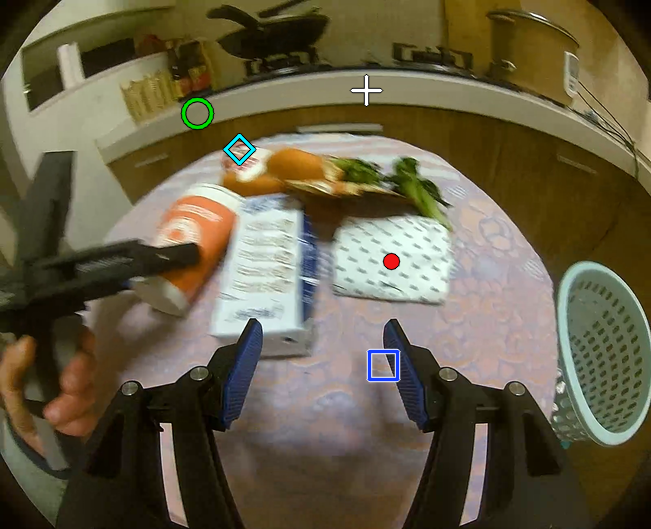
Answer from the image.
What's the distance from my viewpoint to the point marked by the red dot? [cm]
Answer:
17.5 centimetres
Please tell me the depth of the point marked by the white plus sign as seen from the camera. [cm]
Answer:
31.1 centimetres
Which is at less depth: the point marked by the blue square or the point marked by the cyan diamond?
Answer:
the point marked by the blue square
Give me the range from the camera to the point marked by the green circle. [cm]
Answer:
37.2 centimetres
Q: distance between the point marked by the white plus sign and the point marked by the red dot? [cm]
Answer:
29.7 centimetres
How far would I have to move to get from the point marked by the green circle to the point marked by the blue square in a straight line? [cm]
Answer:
50.7 centimetres
